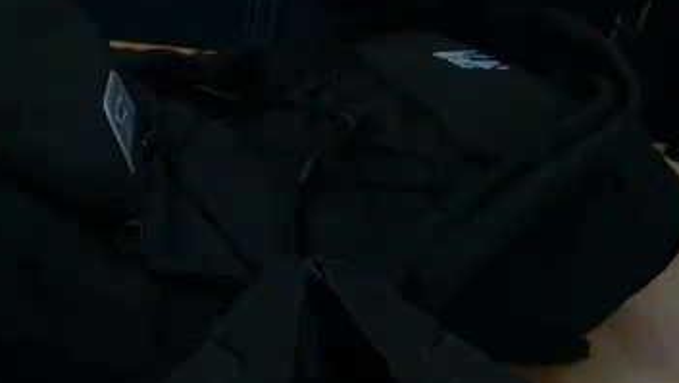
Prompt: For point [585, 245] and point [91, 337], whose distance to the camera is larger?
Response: Point [585, 245]

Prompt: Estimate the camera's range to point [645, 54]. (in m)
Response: About 0.777 metres

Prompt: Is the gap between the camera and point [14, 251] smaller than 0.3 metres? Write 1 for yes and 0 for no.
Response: 1

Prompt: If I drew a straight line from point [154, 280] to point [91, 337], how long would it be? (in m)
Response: About 0.044 metres

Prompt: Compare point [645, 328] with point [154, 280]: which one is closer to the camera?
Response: Point [154, 280]

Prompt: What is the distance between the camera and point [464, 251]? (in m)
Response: About 0.279 metres

